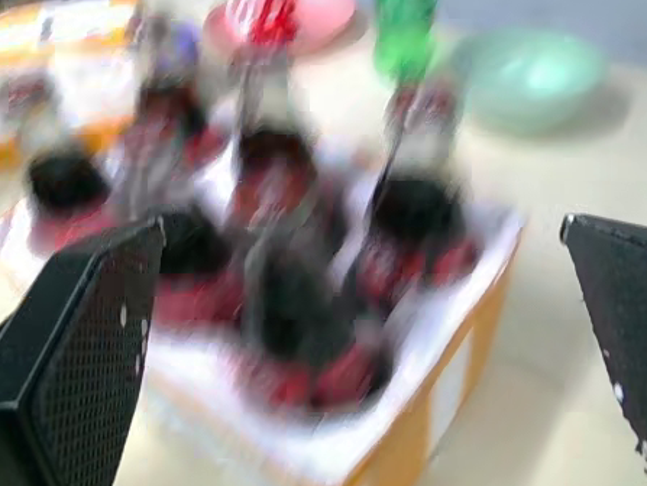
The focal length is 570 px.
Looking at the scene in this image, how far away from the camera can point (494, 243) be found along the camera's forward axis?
260 millimetres

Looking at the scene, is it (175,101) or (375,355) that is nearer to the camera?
(375,355)

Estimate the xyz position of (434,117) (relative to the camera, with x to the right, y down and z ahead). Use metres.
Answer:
(0.045, -0.051, 0.231)

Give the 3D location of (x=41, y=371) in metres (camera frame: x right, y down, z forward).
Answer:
(-0.030, 0.013, 0.058)

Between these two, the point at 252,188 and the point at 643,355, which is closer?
the point at 643,355

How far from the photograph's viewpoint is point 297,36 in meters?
0.673

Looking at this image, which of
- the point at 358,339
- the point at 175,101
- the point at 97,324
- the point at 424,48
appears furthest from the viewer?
the point at 424,48

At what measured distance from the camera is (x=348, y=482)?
0.654ft

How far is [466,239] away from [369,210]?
1.72 inches

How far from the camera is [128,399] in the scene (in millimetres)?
81

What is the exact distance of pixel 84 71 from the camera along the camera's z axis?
1.597 ft

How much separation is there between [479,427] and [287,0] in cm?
52.2

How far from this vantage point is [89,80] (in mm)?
489

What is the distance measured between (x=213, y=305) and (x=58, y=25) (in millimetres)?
436

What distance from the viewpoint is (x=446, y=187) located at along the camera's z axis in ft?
0.822

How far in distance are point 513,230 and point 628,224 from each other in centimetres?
17.4

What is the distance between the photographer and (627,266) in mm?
87

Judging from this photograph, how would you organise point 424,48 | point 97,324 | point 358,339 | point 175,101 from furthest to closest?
1. point 424,48
2. point 175,101
3. point 358,339
4. point 97,324

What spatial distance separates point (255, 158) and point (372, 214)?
0.068 meters

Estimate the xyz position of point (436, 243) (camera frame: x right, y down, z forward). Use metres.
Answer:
(0.048, 0.000, 0.247)

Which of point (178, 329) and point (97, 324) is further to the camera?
point (178, 329)

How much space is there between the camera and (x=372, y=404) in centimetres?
21.6
